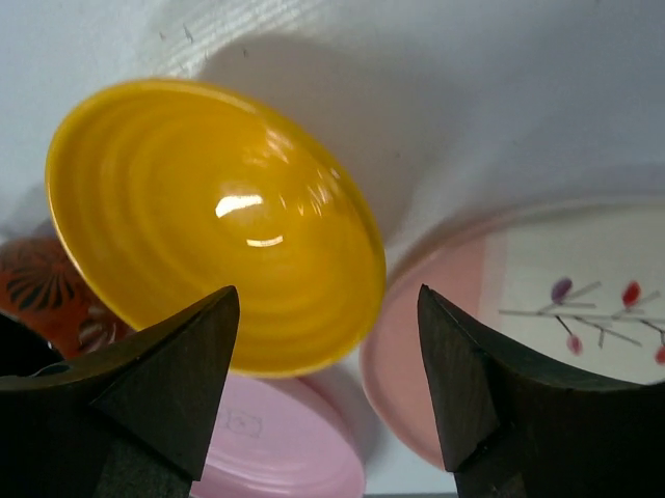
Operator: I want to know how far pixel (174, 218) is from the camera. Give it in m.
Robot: 0.178 metres
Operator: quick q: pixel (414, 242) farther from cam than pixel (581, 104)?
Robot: yes
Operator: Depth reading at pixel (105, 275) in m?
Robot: 0.170 metres
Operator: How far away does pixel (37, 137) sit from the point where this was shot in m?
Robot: 0.195 metres
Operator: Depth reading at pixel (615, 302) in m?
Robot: 0.172 metres
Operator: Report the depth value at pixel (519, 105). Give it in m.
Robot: 0.143 metres
